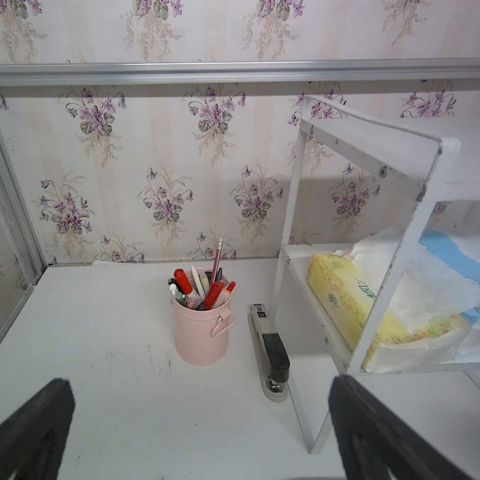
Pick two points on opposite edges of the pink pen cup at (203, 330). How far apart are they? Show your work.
Actual span ≈ 8.2 cm
Edge pixels: (175, 330), (228, 330)
Apparent span = 228 − 175 = 53 px
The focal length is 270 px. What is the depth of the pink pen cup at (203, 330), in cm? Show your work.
Distance = focal length × actual span ÷ apparent span = 270 × 8.2 ÷ 53 = 41.8 cm
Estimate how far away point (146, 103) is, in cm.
50.8
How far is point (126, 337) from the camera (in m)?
0.477
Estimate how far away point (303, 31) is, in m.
0.478
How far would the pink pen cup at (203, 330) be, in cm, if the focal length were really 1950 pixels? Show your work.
Distance = focal length × actual span ÷ apparent span = 1950 × 8.2 ÷ 53 = 301.7 cm
